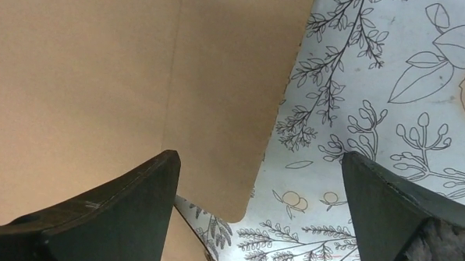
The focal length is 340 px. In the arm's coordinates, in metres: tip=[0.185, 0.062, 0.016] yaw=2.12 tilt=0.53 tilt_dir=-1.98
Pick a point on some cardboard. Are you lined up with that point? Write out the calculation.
Cardboard: pixel (115, 35)
Where the gripper would land: (262, 158)
Error right in the picture ≈ -0.077 m
Error up in the picture ≈ 0.048 m
Picture right, in the arm's axes = (cos(yaw), sin(yaw)) = (cos(2.12), sin(2.12)) = (-0.522, 0.853)
Picture up, in the arm's axes = (-sin(yaw), cos(yaw)) = (-0.853, -0.522)
Move = error right · picture right + error up · picture up = -0.077 · (-0.522, 0.853) + 0.048 · (-0.853, -0.522) = (-0.001, -0.091) m
Target = tip + move = (0.185, 0.062) + (-0.001, -0.091) = (0.184, -0.029) m
Length of the move = √((-0.001)² + (-0.091)²) = 0.091 m
Lined up (within 0.02 m)? 0.091 ≥ 0.02, so no
